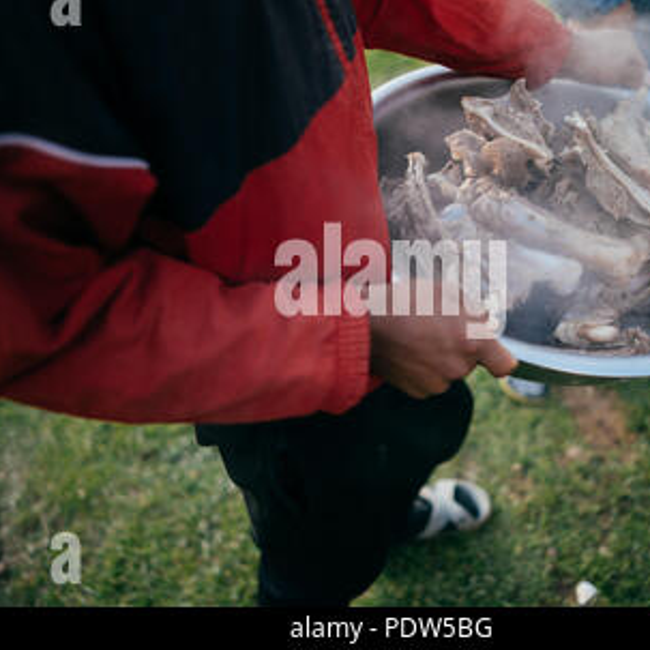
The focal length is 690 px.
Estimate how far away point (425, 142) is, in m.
0.945
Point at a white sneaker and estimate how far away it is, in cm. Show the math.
Location: (453, 507)
Edge pixels: (430, 513), (488, 498)
Apparent size = √((488 − 430)² + (513 − 498)²) = 60 px
Physical size ≈ 10.5 cm
Depth = focal length × physical size / apparent size = 690 × 10.5 / 60 = 120.8 cm
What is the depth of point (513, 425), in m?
1.351
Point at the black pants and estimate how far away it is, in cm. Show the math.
Location: (337, 488)
Edge pixels: (260, 548), (466, 387)
Apparent size = √((466 − 260)² + (548 − 387)²) = 261 px
Physical size ≈ 31.2 cm
Depth = focal length × physical size / apparent size = 690 × 31.2 / 261 = 82.5 cm
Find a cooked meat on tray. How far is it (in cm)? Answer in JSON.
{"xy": [584, 219], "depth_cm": 82.7}
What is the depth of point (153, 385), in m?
0.540
